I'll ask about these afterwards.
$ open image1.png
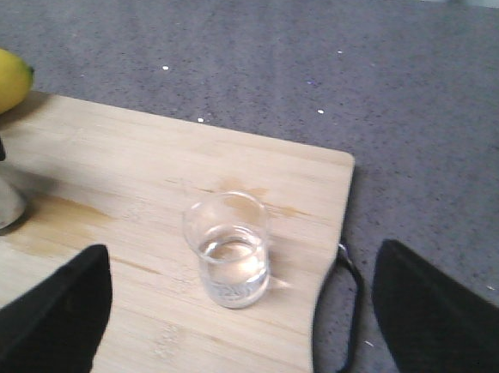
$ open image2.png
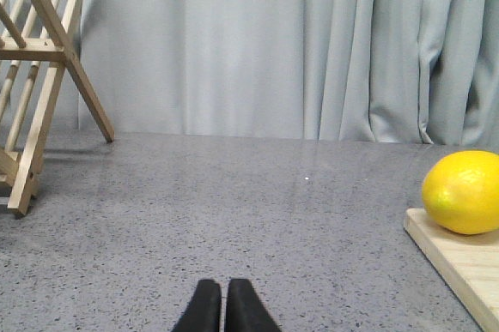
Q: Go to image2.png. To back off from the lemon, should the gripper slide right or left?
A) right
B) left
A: B
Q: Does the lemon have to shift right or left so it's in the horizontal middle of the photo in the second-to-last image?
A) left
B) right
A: B
